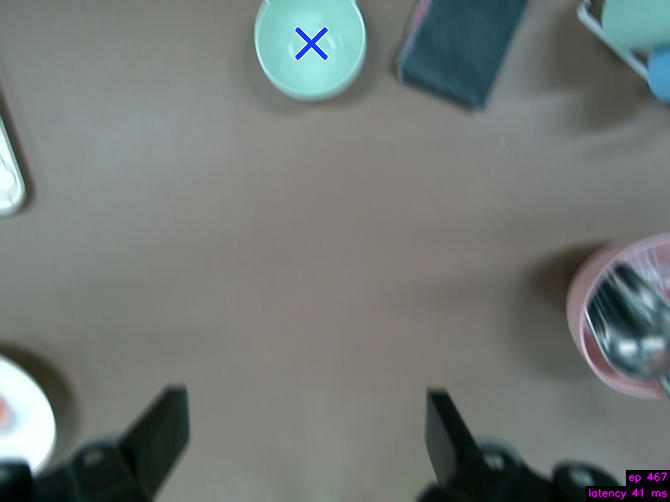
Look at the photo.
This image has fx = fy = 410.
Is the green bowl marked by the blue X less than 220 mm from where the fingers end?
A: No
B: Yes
A
